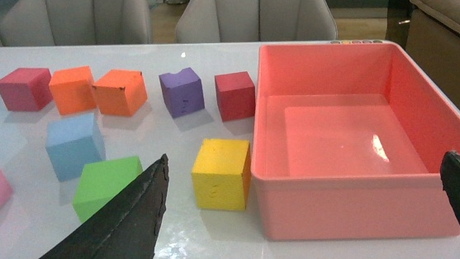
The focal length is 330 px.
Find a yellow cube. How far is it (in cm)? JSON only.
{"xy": [221, 172], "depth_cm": 37.2}
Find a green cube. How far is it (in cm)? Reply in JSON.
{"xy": [106, 184], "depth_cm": 35.8}
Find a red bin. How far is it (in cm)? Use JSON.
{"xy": [355, 206], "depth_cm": 32.8}
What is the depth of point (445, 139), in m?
0.408
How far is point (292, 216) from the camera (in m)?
0.337
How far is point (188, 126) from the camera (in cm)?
56.1
